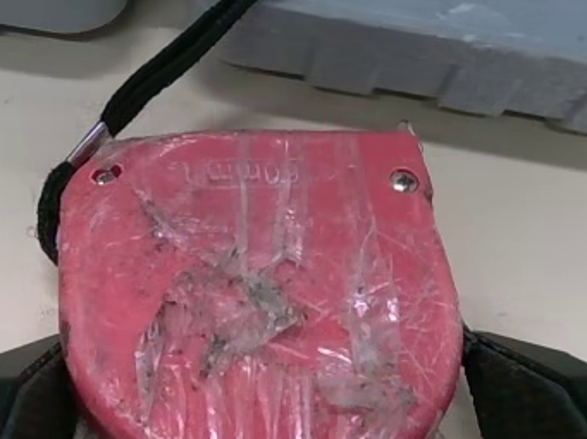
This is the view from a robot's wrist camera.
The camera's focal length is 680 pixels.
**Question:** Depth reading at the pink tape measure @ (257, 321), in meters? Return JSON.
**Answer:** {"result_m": 0.084}

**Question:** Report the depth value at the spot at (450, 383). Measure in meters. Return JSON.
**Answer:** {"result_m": 0.086}

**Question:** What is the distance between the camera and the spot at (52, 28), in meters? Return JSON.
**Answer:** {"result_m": 0.122}

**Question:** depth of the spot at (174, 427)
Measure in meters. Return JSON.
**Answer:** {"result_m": 0.076}

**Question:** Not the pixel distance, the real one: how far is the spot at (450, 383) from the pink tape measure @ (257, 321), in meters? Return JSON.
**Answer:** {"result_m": 0.026}

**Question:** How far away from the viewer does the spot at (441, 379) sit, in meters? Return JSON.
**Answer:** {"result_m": 0.085}

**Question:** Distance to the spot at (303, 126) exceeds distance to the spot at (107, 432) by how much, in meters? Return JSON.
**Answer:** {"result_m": 0.053}

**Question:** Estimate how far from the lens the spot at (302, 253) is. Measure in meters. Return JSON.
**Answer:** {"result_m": 0.090}

